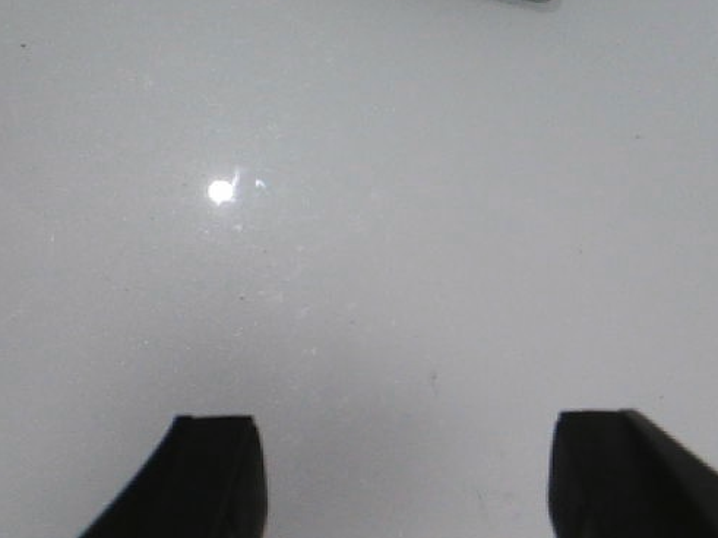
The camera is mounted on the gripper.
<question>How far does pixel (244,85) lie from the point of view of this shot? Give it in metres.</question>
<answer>0.409</answer>
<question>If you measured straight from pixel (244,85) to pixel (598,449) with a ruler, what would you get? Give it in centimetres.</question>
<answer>34.8</answer>
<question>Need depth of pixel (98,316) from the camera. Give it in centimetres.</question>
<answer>34.5</answer>
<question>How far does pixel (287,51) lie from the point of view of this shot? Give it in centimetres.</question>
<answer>42.1</answer>
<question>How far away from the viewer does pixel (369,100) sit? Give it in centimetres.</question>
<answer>40.8</answer>
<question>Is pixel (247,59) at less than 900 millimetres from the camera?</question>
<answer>yes</answer>
